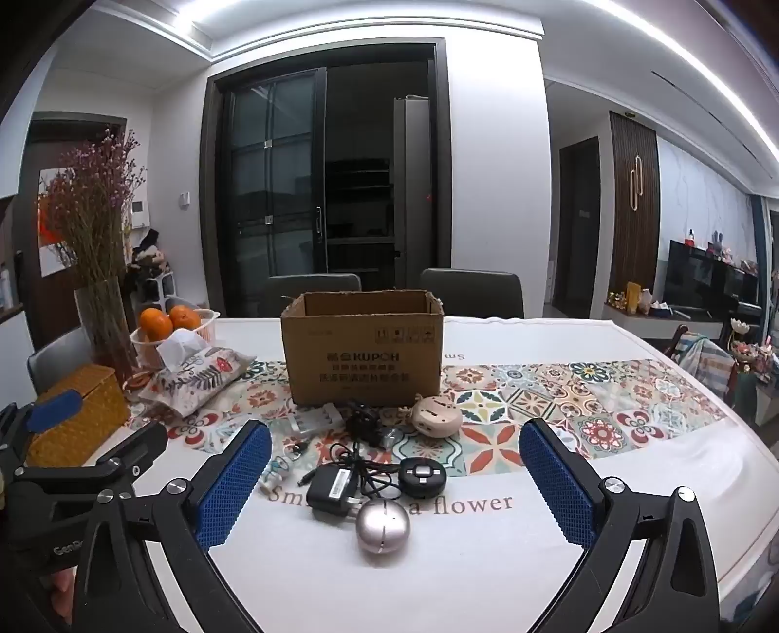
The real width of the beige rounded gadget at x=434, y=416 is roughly sixty-six millimetres.
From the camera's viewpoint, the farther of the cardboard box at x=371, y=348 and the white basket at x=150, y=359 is the white basket.
